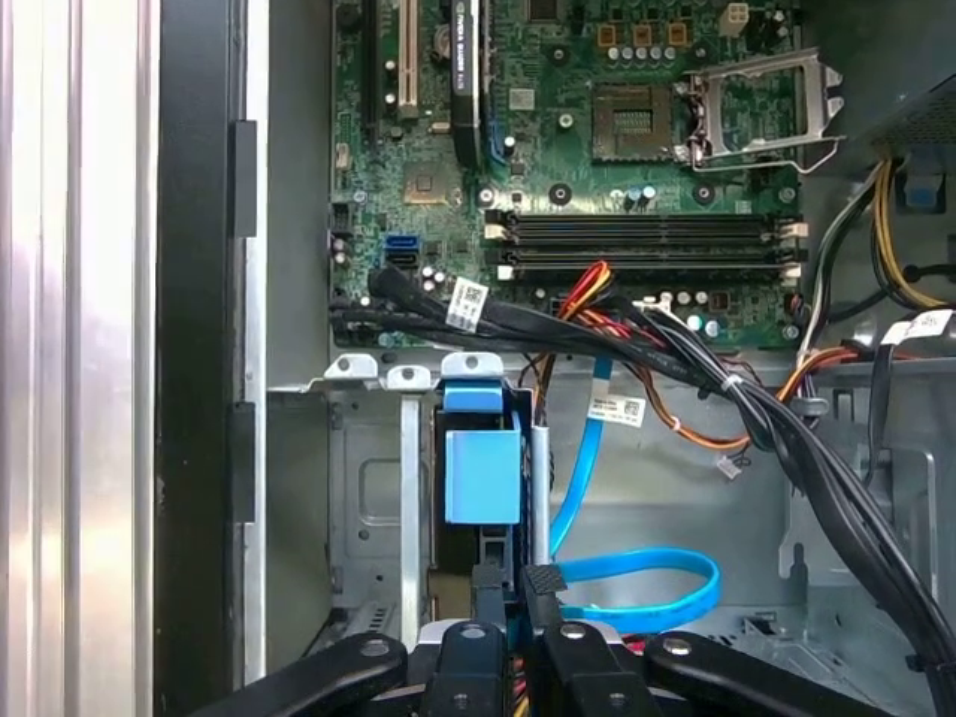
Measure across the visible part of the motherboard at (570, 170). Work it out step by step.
Physical size ≈ 24.1 cm
Edge pixels: (334, 164), (798, 176)
Size in the image = √((798 − 334)² + (176 − 164)²) = 464 px
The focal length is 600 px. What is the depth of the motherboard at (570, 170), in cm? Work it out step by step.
Distance = focal length × physical size / size in the image = 600 × 24.1 / 464 = 31.2 cm
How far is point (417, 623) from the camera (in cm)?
16.8
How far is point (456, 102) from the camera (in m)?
0.244
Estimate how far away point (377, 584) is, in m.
0.318
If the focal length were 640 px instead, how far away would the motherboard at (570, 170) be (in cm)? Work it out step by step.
Distance = focal length × physical size / size in the image = 640 × 24.1 / 464 = 33.2 cm
